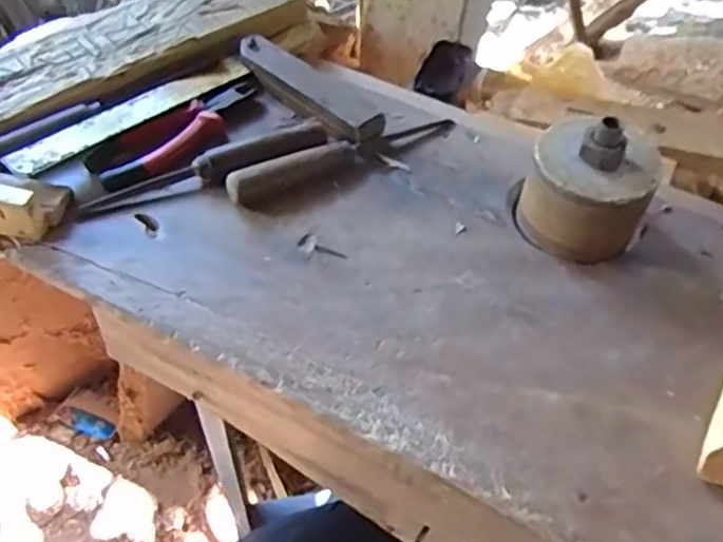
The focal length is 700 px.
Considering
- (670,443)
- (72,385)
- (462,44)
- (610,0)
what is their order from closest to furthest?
1. (670,443)
2. (462,44)
3. (72,385)
4. (610,0)

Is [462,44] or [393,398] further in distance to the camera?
[462,44]

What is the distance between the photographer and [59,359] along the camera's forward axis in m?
1.279

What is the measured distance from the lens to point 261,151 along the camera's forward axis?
2.108ft

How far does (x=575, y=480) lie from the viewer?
481mm

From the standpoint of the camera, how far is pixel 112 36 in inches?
28.80

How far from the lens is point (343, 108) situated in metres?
0.688

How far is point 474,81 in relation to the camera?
0.895 meters

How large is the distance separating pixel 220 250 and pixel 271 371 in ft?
0.426

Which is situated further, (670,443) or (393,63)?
(393,63)

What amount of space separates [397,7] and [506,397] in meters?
0.627

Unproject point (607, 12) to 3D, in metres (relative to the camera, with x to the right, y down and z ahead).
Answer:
(0.818, -0.863, 2.371)

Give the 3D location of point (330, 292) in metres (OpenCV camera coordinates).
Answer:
(-0.026, 0.018, 0.580)

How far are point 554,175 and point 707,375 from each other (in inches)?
7.50

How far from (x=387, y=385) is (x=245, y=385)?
0.111 meters

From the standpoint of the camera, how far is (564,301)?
0.578 m

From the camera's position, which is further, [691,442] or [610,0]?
[610,0]

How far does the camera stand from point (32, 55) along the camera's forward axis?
0.713 meters

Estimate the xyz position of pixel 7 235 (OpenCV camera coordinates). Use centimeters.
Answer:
(-31.4, -3.1, 60.7)

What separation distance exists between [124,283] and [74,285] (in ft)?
0.149

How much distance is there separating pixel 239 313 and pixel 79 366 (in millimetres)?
894

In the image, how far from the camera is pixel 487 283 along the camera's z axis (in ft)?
1.921

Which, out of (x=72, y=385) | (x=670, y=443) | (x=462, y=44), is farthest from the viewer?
(x=72, y=385)
